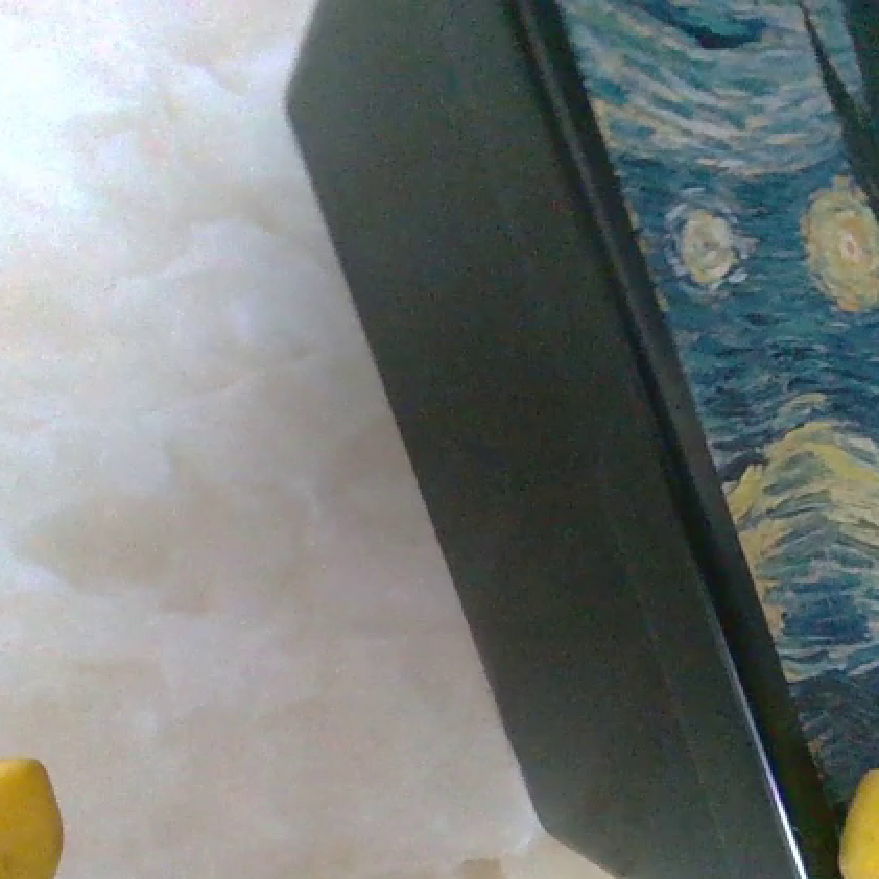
Relative to my fingertips, how far to the side is the Starry Night box at (877,376) (inches)? -> 2.0 inches to the right
What's the range from the camera to the Starry Night box at (877,376) (inches)? -> About 3.9 inches
Homework: in the wrist camera image, how far above or below the gripper axis is the Starry Night box at (877,376) (inches)? -> 1.7 inches up
